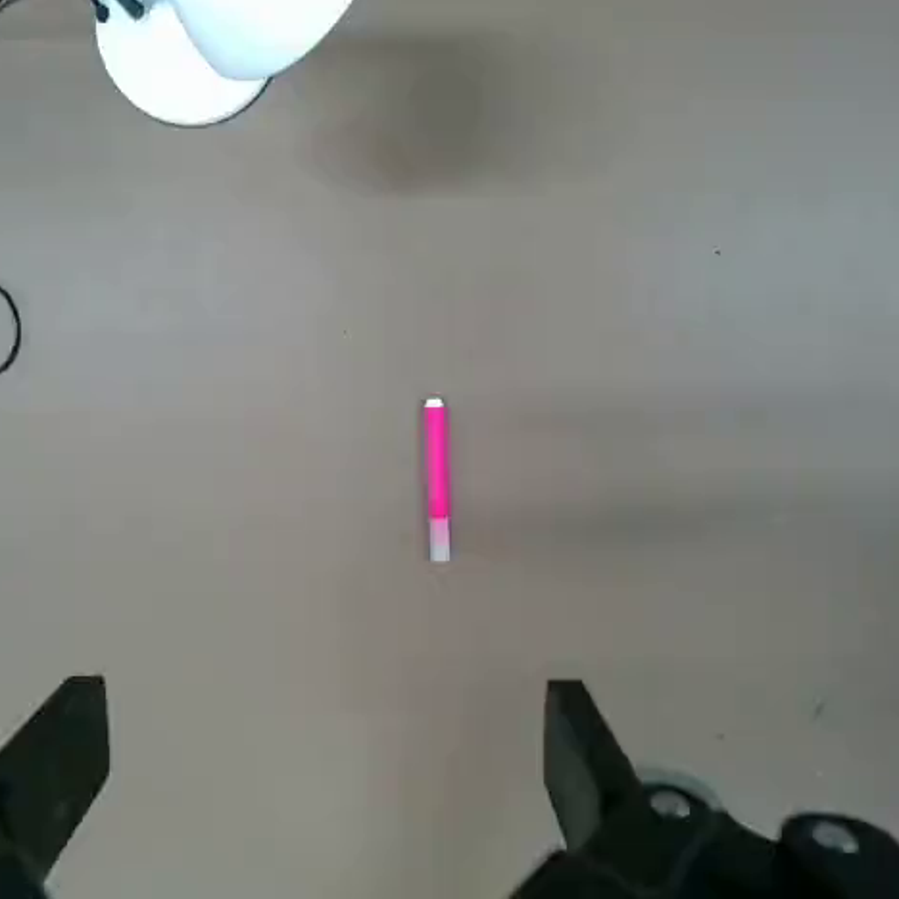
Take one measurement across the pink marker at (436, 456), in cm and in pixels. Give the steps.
Physical span ~ 13.4 cm
Edges: (435, 398), (440, 561)
Apparent span = sqrt((440 - 435)**2 + (561 - 398)**2) = 163 px
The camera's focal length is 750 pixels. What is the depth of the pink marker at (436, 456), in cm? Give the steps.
Depth = focal length * physical span / apparent span = 750 * 13.4 / 163 = 61.7 cm
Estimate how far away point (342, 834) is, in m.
0.66
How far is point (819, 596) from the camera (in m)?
0.62
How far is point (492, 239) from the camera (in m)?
0.59
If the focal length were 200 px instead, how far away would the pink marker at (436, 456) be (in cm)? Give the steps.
Depth = focal length * physical span / apparent span = 200 * 13.4 / 163 = 16.4 cm
